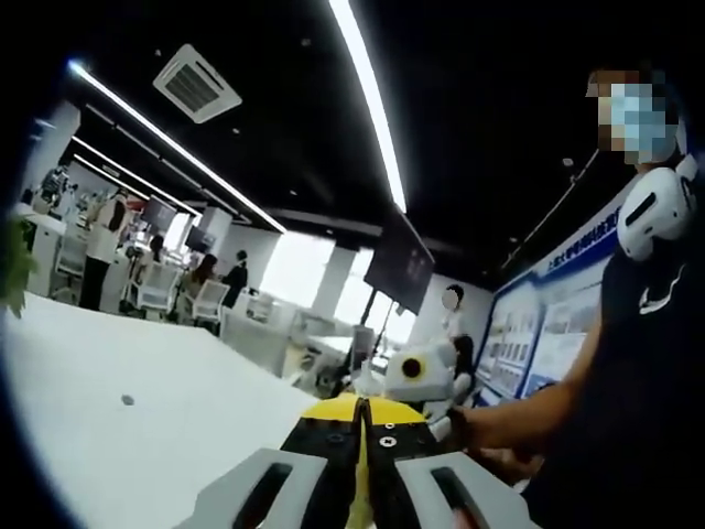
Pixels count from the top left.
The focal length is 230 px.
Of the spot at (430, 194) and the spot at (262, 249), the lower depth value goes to the spot at (430, 194).
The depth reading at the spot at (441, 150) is 1.96 m.
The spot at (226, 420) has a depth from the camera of 0.46 m.
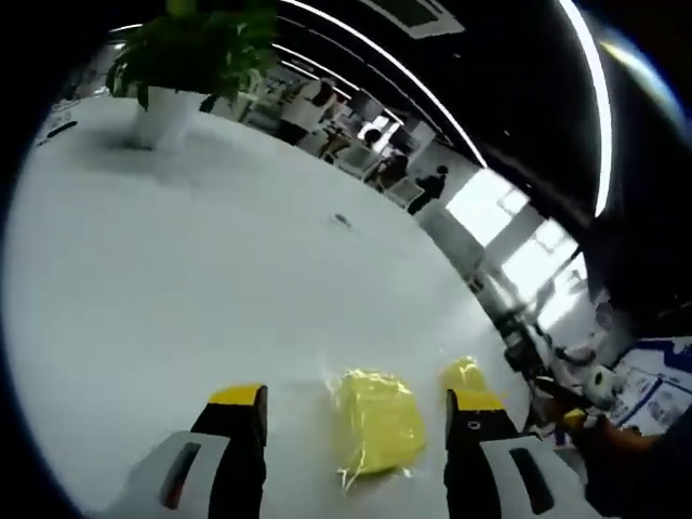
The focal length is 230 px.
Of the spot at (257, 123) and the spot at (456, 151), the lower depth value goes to the spot at (257, 123).
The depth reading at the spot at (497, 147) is 3.40 m.
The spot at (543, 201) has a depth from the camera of 3.45 m.
